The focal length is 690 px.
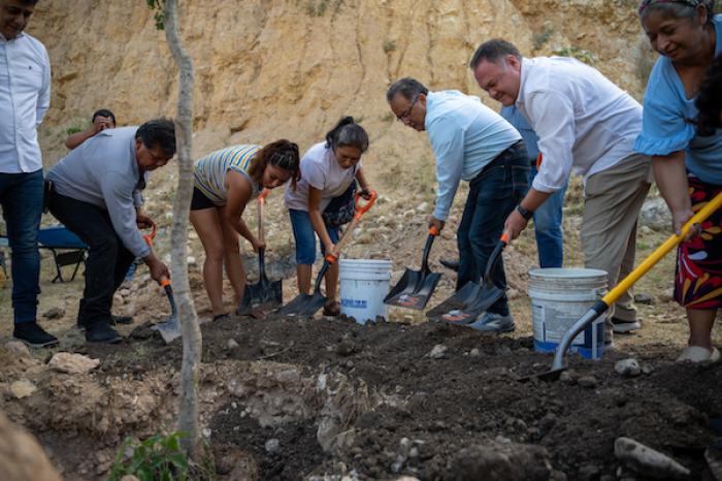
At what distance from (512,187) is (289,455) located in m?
2.14

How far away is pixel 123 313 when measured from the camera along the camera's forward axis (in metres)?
6.11

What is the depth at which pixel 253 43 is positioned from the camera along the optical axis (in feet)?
37.0

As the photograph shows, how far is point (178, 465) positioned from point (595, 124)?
8.55 ft

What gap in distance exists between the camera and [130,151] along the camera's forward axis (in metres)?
4.33

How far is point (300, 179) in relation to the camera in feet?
16.4

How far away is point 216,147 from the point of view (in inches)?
424

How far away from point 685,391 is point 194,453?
1.90 metres

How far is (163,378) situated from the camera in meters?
3.55

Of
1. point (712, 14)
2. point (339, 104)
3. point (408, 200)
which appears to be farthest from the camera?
point (339, 104)

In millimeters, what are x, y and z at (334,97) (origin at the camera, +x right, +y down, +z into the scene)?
(-403, -2187, 10633)

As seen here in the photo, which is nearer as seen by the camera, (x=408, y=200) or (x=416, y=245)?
(x=416, y=245)

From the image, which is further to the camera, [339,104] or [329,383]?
[339,104]

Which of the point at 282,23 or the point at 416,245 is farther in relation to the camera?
the point at 282,23

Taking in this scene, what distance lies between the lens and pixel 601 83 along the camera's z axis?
3660 mm

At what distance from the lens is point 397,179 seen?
936 cm

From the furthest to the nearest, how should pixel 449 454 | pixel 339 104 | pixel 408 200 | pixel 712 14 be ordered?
pixel 339 104
pixel 408 200
pixel 712 14
pixel 449 454

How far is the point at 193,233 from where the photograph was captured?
902cm

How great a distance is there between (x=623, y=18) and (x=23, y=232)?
9.42 meters

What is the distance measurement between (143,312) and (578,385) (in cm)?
420

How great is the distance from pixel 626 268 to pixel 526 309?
55.8 inches

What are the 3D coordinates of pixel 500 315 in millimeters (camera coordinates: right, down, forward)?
(887, 475, 4406)

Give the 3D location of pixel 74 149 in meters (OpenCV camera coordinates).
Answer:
(-1.99, -0.63, 4.82)
